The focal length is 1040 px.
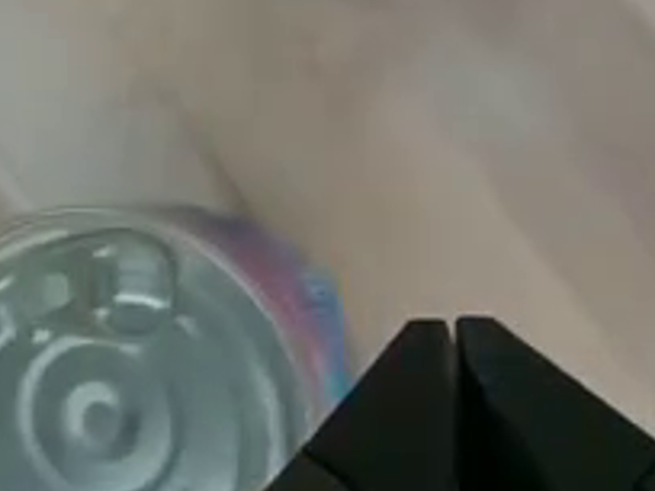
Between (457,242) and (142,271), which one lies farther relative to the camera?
(457,242)

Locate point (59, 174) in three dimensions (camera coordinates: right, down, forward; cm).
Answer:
(-6.0, -1.6, 23.6)

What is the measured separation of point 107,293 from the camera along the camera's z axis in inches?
7.60

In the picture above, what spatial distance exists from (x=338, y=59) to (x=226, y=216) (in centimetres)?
4.1

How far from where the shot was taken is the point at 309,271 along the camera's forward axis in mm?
223

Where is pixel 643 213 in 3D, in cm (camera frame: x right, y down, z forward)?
(6.2, -0.6, 20.3)

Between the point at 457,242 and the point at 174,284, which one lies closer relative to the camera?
the point at 174,284

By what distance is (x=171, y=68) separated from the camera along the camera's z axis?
22.6 cm

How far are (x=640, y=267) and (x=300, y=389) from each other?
7.2 cm

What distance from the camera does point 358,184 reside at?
218mm

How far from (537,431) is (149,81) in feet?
0.55

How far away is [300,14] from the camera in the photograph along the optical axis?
0.22 meters

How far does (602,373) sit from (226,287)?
7.8 centimetres

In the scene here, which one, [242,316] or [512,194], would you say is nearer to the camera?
[242,316]

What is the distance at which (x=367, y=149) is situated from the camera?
217 mm

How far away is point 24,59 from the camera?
0.772ft

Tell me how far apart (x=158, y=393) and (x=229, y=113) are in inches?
2.52

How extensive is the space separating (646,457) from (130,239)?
0.13 meters

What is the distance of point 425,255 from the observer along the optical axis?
0.709ft

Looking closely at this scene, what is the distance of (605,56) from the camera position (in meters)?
0.20

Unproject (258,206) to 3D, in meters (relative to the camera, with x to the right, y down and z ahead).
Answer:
(-0.015, -0.008, 0.225)
